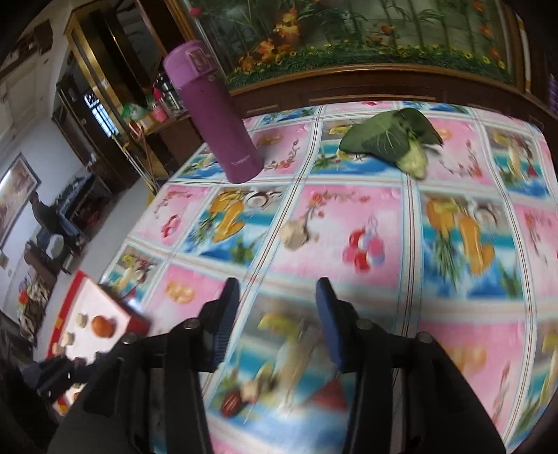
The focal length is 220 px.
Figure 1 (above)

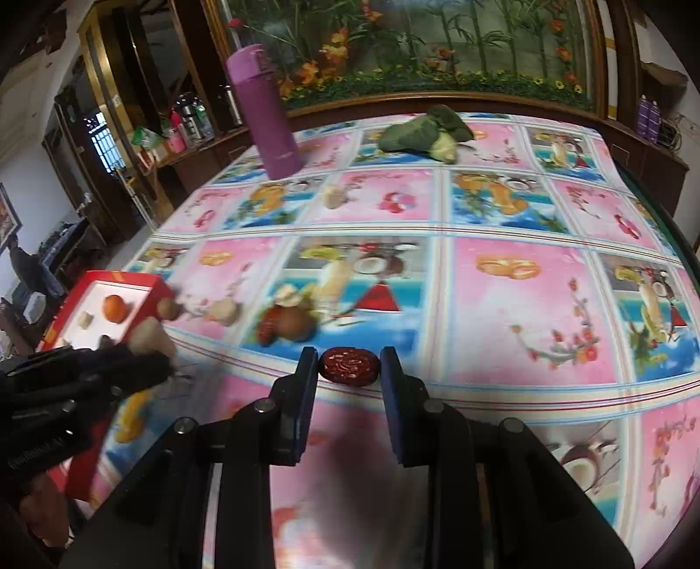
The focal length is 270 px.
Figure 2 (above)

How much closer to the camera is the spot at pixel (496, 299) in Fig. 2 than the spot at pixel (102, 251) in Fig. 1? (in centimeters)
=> 190.5 cm.
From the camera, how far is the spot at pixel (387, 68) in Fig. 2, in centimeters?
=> 90.3 cm.
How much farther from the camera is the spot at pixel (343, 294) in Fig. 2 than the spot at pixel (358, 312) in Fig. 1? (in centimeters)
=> 4.4 cm.
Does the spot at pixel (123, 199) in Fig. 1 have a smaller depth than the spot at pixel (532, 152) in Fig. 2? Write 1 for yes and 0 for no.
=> 0
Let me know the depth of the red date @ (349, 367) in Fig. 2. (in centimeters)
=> 11.4 cm.
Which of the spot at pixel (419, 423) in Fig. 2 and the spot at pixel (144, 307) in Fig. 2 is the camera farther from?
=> The spot at pixel (144, 307) in Fig. 2.
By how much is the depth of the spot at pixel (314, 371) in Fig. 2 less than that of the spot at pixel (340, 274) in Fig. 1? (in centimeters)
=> 7.7 cm.
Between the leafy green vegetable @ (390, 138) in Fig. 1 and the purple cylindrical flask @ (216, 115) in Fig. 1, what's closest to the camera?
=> The leafy green vegetable.
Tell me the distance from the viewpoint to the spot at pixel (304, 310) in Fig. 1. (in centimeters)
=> 17.1 cm.
